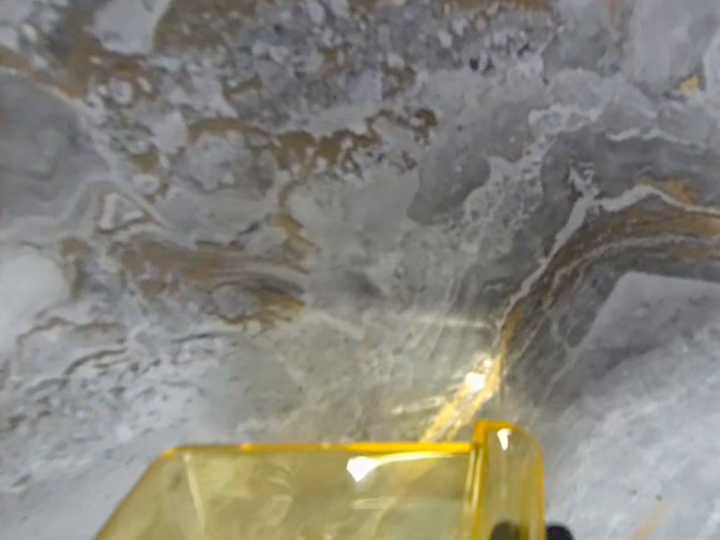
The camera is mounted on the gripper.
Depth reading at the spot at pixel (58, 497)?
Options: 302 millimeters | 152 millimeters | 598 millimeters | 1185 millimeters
152 millimeters
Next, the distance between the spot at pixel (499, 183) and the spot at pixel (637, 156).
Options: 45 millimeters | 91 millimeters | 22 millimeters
22 millimeters
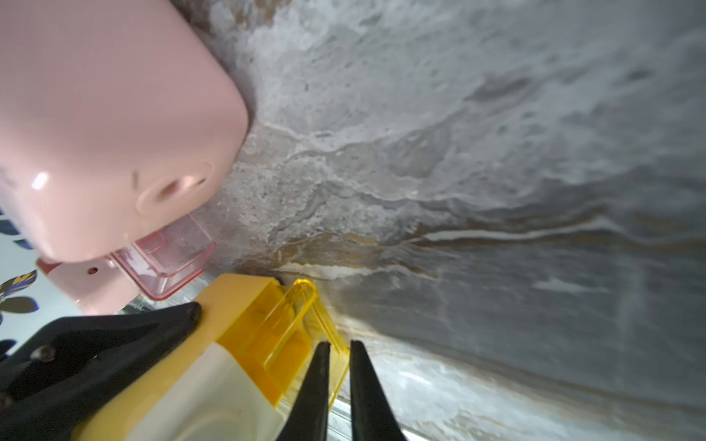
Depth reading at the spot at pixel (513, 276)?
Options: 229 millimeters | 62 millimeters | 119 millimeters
62 millimeters
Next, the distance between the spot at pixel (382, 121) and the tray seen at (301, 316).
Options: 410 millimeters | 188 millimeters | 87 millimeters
87 millimeters
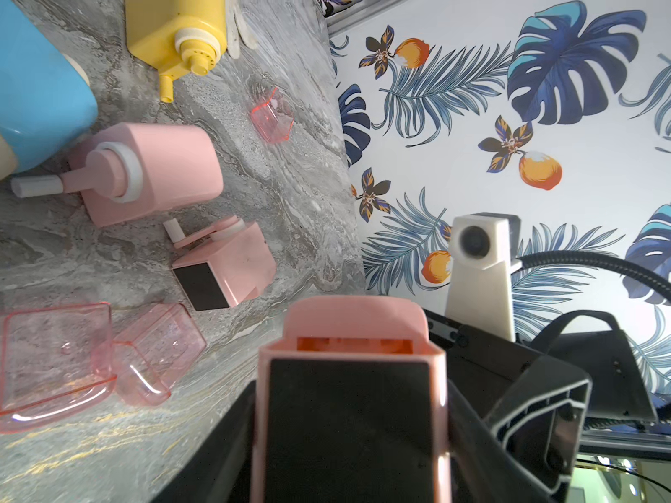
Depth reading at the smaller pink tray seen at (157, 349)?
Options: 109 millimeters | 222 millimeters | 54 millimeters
222 millimeters
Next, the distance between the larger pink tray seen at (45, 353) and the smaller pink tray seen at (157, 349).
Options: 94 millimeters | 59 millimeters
59 millimeters
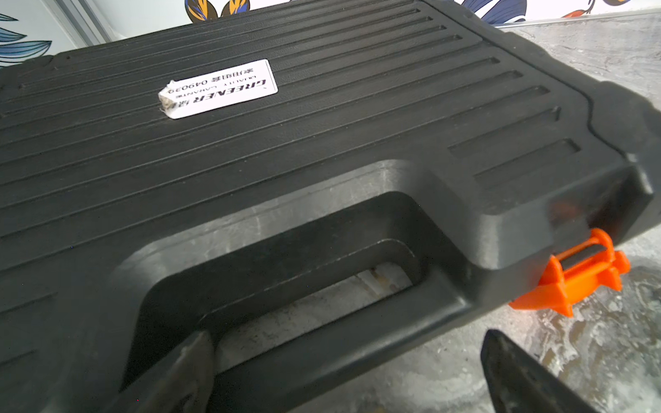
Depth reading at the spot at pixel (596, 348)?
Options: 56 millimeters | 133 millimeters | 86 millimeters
133 millimeters
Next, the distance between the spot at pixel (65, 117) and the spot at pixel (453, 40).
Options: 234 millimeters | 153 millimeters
234 millimeters
